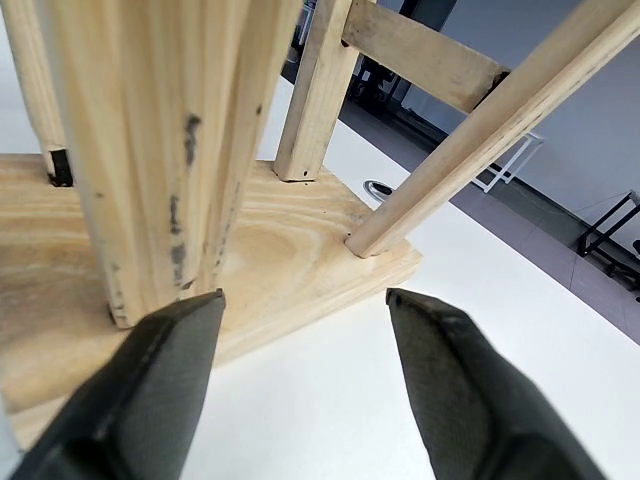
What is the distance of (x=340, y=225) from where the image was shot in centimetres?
24.4

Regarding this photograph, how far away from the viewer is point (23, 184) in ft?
0.527

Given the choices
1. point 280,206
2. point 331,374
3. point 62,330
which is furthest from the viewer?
point 280,206

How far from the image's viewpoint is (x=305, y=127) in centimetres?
23.8

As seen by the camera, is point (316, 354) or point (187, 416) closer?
point (187, 416)

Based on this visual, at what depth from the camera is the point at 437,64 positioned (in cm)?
17.6

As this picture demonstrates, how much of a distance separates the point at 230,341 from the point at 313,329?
0.061 meters

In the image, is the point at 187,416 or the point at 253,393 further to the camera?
the point at 253,393

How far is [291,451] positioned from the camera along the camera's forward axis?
0.137 m

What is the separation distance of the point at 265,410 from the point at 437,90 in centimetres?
20.1

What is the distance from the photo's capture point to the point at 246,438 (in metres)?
0.133

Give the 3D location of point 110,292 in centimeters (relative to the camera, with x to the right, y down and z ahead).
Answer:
(-7.1, 1.0, 10.5)

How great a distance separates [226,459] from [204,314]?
0.080 m

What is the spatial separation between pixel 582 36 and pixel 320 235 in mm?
162

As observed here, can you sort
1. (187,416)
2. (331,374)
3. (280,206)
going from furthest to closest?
(280,206) > (331,374) > (187,416)

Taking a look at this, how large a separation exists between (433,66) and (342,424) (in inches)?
8.10

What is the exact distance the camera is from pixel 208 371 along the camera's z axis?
0.296 ft

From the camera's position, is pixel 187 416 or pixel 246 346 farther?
pixel 246 346

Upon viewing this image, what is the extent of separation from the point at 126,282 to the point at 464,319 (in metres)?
0.102

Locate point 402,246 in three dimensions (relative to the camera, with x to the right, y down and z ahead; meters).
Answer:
(0.070, -0.014, 0.246)

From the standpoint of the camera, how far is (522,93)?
5.21 inches

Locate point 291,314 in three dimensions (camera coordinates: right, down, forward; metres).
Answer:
(-0.014, 0.028, 0.167)

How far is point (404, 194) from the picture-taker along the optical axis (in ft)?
0.603
